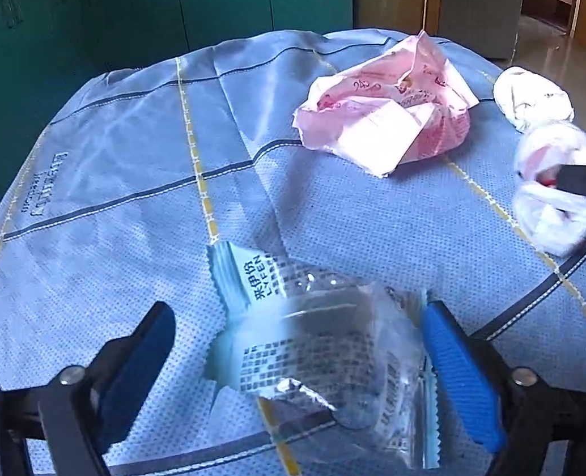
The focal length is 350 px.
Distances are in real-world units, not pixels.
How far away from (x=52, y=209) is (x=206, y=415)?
0.18 metres

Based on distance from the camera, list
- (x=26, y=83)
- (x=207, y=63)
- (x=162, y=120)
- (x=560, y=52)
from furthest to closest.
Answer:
(x=560, y=52) > (x=26, y=83) > (x=207, y=63) > (x=162, y=120)

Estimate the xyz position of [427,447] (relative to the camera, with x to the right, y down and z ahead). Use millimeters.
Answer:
(47, 76, 102)

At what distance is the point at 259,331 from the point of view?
10.6 cm

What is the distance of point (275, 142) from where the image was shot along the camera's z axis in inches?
9.02

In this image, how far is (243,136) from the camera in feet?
0.81

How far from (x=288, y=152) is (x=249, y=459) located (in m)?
0.18

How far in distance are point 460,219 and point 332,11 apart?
171.0cm

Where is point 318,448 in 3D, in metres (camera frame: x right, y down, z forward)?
(0.009, 0.075, 0.108)

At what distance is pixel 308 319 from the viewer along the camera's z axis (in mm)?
104

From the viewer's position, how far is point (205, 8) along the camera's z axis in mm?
1322

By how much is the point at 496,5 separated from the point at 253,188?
206.2cm

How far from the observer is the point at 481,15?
4.623 feet

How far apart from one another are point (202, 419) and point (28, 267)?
0.483 feet

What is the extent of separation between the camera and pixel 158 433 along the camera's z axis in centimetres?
11.1

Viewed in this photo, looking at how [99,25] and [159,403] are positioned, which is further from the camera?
[99,25]

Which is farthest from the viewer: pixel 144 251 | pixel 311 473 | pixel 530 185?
pixel 144 251

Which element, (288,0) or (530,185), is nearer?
(530,185)

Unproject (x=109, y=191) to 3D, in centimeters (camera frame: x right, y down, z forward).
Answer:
(-12.6, -3.0, 21.5)

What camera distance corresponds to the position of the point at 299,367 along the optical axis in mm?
94

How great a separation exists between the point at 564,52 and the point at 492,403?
3457 millimetres

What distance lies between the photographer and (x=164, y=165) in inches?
9.02

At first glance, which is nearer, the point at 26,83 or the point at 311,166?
the point at 311,166
